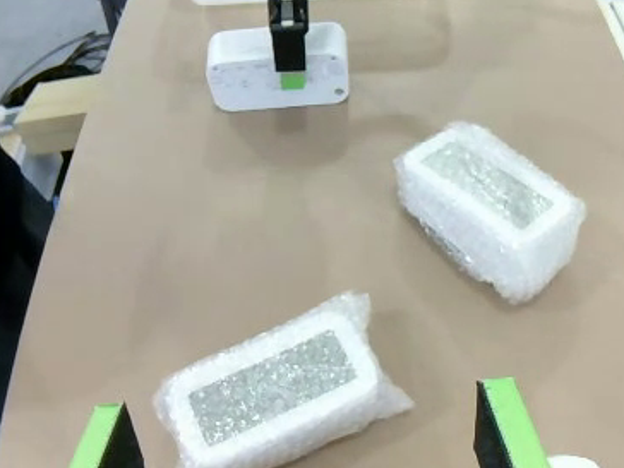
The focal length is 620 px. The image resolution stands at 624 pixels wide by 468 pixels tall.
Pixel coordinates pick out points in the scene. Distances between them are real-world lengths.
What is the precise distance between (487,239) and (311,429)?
7.22 inches

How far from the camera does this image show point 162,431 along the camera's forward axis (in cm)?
45.1

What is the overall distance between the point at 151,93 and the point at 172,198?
0.508 ft

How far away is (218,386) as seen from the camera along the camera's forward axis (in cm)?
40.8

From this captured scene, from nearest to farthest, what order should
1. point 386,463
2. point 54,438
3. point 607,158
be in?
point 386,463 → point 54,438 → point 607,158

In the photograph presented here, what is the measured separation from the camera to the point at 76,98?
1.654 m

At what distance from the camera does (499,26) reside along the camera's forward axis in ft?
2.166

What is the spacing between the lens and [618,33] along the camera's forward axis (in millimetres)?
834

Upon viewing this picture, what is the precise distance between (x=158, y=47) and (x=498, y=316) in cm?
48.9

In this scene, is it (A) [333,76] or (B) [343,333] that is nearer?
(B) [343,333]

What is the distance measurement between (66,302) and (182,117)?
22.8 cm

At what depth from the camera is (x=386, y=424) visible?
437 millimetres

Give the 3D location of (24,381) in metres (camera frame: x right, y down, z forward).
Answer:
(-0.244, 0.126, 0.482)

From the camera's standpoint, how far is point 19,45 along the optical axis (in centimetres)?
227.2

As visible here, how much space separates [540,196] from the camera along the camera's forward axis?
0.450 metres

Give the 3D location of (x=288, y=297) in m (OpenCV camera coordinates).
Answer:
(-0.019, 0.051, 0.503)

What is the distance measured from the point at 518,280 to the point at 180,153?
0.345 metres

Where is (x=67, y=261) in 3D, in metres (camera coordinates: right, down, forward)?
(-0.225, 0.025, 0.546)

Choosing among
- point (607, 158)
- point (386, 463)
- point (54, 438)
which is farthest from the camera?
point (607, 158)

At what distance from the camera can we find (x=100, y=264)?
21.27 inches

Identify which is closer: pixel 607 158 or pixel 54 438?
pixel 54 438

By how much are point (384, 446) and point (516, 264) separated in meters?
0.160

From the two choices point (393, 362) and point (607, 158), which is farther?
point (607, 158)
